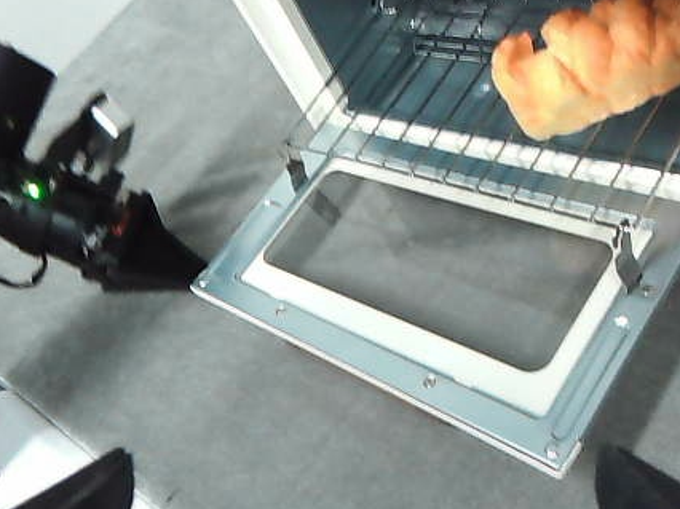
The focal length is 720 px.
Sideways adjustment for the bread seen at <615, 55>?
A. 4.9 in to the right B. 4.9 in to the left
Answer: A
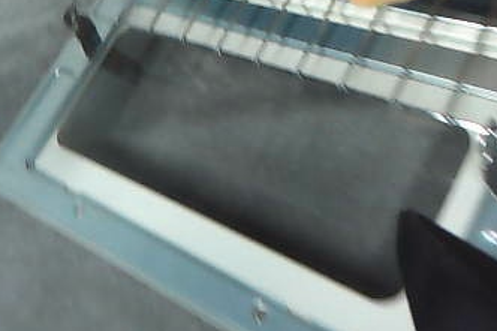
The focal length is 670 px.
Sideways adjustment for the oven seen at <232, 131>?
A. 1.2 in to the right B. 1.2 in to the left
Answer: A
